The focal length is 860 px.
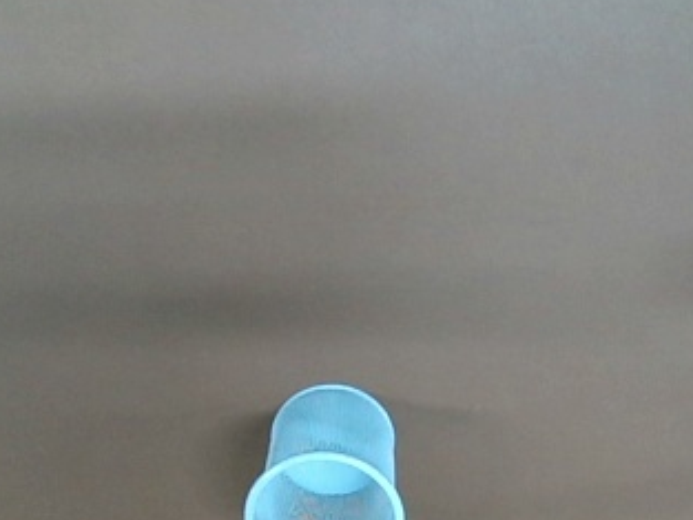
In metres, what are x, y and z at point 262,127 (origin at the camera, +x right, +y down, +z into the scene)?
(-0.049, -0.077, 0.512)

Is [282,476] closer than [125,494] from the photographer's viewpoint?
Yes

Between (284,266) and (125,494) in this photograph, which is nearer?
(284,266)

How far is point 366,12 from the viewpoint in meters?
0.494

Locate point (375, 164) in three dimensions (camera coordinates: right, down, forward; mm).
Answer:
(17, -56, 516)

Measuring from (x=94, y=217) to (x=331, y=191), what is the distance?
14.6 cm

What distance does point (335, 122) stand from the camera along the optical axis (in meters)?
0.510

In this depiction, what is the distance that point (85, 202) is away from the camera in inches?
20.74

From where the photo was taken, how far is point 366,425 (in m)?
0.529

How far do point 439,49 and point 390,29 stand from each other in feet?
0.098

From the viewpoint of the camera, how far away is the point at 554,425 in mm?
555

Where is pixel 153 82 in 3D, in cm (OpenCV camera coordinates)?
(-11.1, -10.2, 50.8)

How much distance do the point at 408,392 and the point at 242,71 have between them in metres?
0.223

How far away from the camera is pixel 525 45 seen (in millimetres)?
495

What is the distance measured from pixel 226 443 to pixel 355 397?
93 mm

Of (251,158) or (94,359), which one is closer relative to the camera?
(251,158)

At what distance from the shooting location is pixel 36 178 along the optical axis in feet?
1.720

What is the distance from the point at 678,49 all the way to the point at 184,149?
0.954 ft

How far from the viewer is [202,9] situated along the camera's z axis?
0.496 m

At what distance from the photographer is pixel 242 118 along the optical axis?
0.511m

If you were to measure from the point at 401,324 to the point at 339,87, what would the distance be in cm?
15.0
